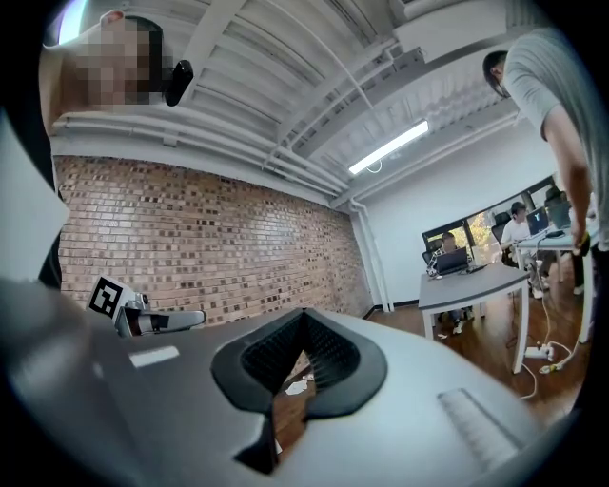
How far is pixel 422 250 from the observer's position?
7.438 feet

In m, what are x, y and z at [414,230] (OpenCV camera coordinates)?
(2.076, -0.151, 2.380)

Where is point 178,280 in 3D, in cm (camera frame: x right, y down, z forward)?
(-97.8, 31.9, 86.1)

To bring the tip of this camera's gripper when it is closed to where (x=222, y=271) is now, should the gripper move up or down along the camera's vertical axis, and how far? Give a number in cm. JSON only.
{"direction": "down", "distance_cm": 23.6}

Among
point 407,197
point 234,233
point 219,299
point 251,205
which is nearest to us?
point 219,299

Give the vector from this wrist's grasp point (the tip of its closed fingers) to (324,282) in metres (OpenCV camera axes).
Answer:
(0.276, 0.589, 1.903)

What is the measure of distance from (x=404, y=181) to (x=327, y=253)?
2.184 m

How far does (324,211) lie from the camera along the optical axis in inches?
104.82

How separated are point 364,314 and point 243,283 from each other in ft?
7.838

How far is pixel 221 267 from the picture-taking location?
44.84 inches

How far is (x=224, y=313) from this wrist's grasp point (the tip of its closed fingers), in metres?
1.270

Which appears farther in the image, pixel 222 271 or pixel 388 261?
pixel 388 261

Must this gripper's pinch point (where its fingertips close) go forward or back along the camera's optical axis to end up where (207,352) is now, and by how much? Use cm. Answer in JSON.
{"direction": "back", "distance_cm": 6.4}

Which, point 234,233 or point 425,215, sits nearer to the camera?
point 234,233

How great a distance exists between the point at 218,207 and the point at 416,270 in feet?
10.757

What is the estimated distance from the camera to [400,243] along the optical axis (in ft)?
8.373

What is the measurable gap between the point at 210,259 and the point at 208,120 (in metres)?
1.231

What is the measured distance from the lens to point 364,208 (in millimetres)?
2867

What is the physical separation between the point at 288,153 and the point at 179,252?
1.522 m

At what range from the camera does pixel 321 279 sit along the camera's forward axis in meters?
1.979

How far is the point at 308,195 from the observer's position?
2467 millimetres

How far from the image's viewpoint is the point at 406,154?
1953mm

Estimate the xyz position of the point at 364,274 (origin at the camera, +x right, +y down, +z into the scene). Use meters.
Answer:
(1.300, 0.798, 3.006)

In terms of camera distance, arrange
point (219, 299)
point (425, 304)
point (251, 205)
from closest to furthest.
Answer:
point (425, 304) < point (219, 299) < point (251, 205)

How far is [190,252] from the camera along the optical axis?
99.3 cm

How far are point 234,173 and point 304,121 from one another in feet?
3.653

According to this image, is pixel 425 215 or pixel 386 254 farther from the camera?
pixel 386 254
